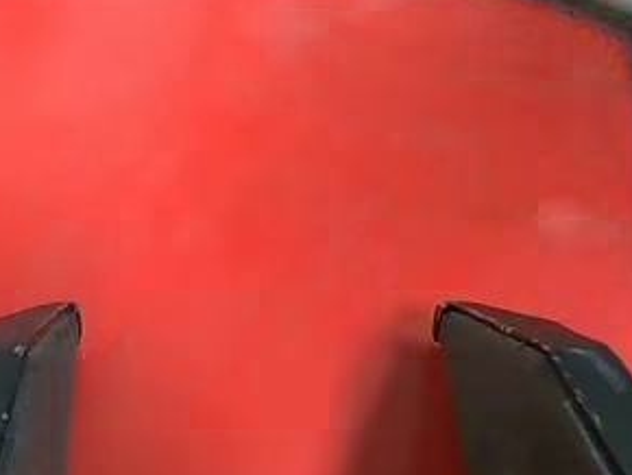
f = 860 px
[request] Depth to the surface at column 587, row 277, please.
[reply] 120 mm
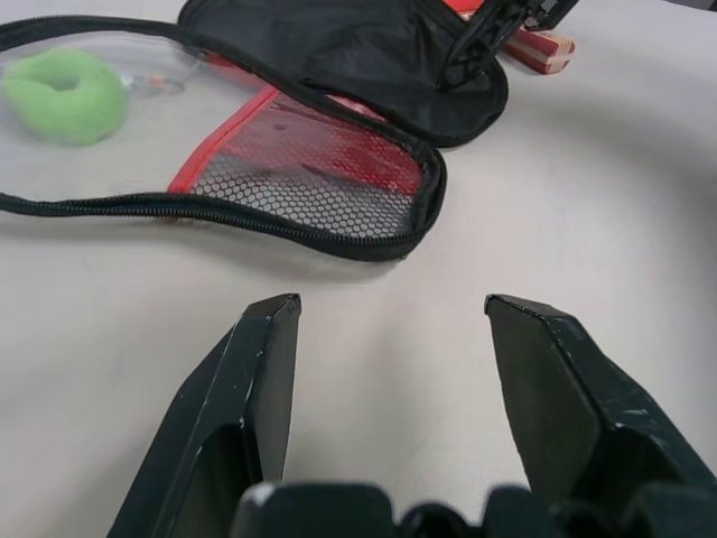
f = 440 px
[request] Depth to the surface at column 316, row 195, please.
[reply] 209 mm
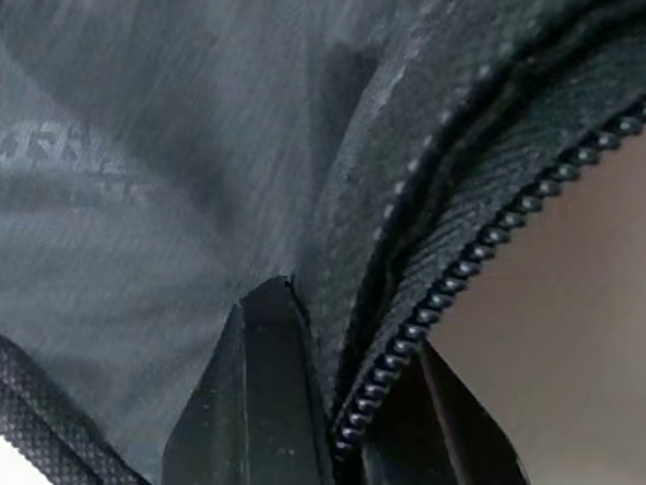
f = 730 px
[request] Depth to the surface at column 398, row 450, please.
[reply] 66 mm
